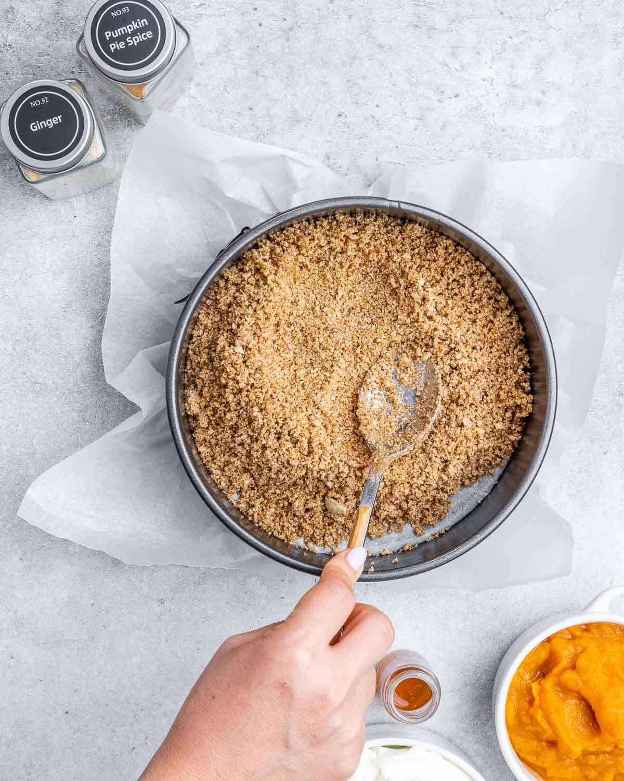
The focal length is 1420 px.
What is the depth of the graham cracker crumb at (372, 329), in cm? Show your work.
Endpoints: (182, 381), (531, 381)
Real span ≈ 17.9 cm
Span in the image = 531 - 182 = 349 px
Depth = focal length · real span / span in the image = 1420 · 17.9 / 349 = 72.8 cm
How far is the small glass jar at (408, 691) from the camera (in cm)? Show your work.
Endpoints: (408, 650), (408, 724)
Real span ≈ 4.0 cm
Span in the image = 724 - 650 = 74 px
Depth = focal length · real span / span in the image = 1420 · 4.0 / 74 = 76.8 cm
